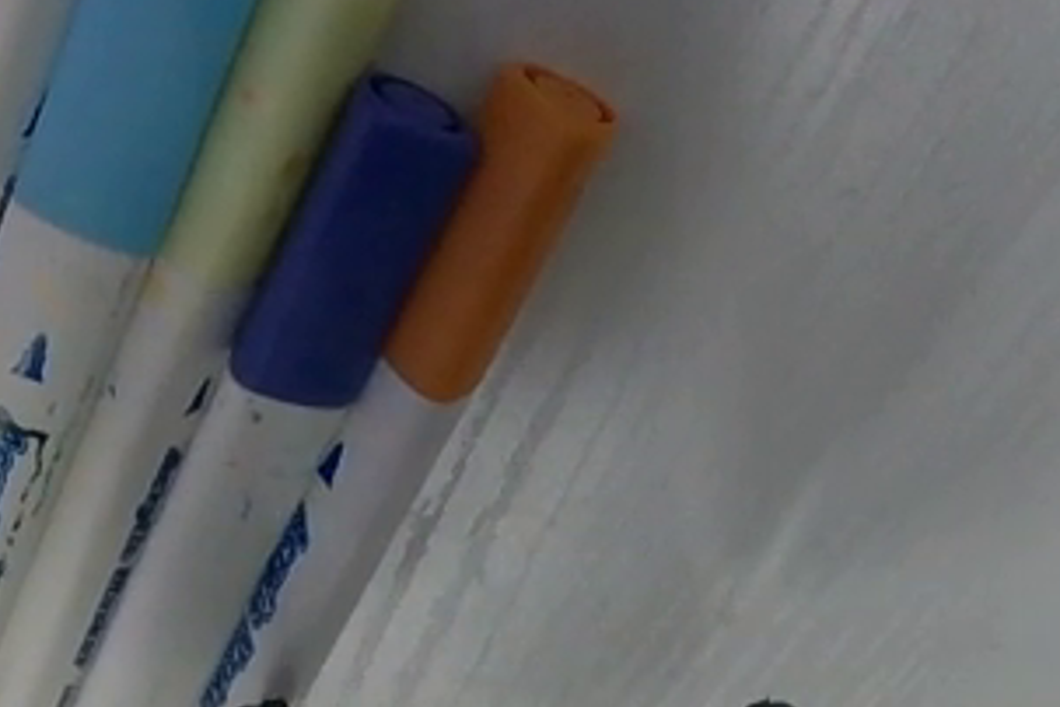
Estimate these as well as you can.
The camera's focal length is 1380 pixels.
Query: For a two-finger grasp, how wide is the small blue cap @ column 404, row 148? Report lengths in cm.
Result: approx. 1.2 centimetres
Query: What is the true 3D distance from the small blue cap @ column 404, row 148 to the orange cap @ column 543, row 127? Report lengths in cm.
Result: approx. 1.2 centimetres
Query: How far into the scene is the orange cap @ column 543, row 127, counting from the camera? Report lengths in cm.
Result: approx. 12.1 centimetres
Query: camera to the small blue cap @ column 404, row 148 distance pls
Report lengths in cm.
Result: approx. 11.9 centimetres
